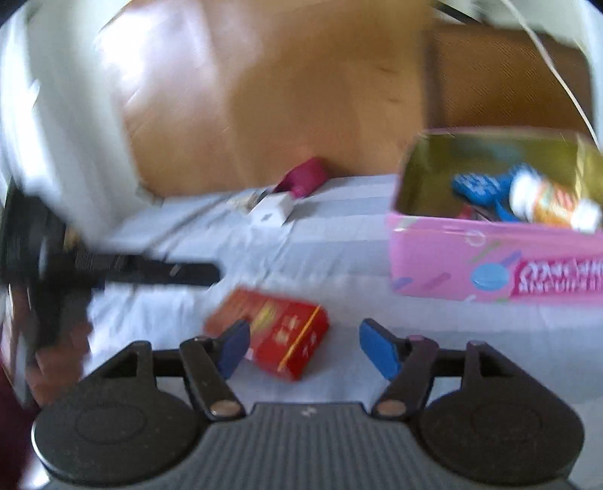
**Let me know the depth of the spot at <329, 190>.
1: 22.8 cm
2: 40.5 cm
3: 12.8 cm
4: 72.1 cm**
2

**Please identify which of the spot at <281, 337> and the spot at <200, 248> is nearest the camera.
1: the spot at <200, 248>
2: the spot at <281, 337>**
2

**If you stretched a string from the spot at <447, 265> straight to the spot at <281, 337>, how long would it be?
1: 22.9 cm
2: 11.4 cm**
2

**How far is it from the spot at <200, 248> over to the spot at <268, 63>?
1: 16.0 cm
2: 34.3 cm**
2

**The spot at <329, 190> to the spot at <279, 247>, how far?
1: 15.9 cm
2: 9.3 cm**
1

